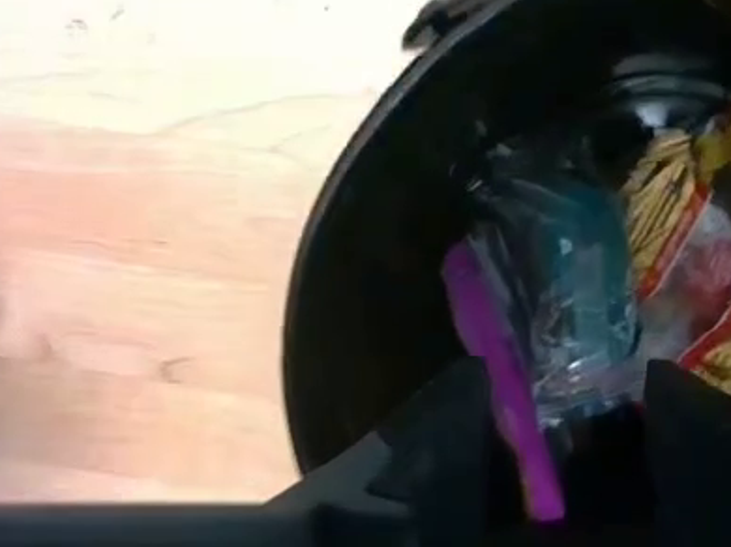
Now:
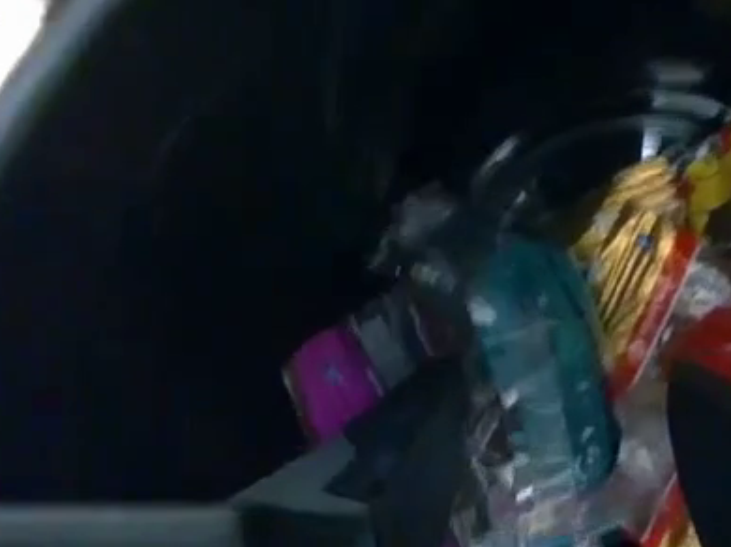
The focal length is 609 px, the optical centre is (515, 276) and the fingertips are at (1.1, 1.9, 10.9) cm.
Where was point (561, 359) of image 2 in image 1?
[605, 275]
